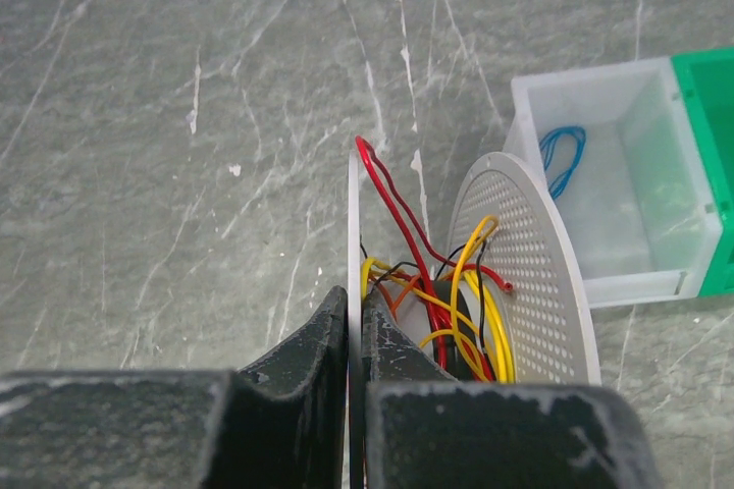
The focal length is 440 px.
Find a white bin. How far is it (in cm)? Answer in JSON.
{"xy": [641, 221], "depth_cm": 38.1}
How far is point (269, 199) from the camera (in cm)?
42.4
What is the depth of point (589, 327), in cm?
12.0
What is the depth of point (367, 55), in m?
0.452
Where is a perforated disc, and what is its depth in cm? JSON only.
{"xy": [530, 255], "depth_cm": 15.1}
